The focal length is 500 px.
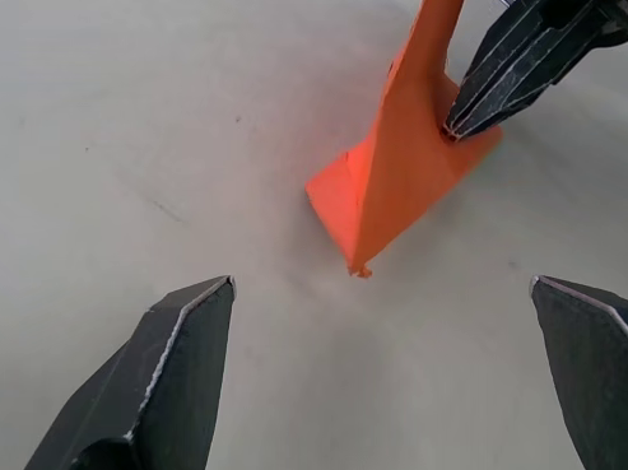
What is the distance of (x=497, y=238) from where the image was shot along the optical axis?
19.5 cm

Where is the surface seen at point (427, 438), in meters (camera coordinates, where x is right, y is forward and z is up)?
(0.031, 0.135, -0.057)

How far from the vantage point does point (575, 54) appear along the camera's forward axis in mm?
174

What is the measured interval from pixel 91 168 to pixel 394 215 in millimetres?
92

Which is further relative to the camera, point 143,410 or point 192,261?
point 192,261

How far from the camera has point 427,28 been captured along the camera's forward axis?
161 mm

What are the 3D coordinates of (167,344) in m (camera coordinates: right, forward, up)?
(-0.020, 0.068, -0.015)

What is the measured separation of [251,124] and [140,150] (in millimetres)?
43

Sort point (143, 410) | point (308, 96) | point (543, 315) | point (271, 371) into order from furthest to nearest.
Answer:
1. point (308, 96)
2. point (271, 371)
3. point (543, 315)
4. point (143, 410)

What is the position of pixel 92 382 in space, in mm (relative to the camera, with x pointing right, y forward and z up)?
(-29, 66, -19)

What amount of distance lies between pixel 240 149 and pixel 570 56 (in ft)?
0.397

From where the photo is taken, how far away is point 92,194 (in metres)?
0.148

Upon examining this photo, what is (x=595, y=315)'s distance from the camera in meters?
0.073

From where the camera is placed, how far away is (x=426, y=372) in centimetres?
14.8

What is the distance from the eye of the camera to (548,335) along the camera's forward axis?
0.303ft

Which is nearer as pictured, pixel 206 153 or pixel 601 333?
pixel 601 333

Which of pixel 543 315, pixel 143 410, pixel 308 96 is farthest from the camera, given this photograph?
pixel 308 96

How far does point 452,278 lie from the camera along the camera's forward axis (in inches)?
6.85

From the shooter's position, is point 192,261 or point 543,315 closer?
point 543,315

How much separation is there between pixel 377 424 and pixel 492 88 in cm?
12.2

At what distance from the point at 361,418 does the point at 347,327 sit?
27 millimetres

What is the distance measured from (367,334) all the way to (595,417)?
8.1 cm

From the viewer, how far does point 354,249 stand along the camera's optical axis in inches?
5.64
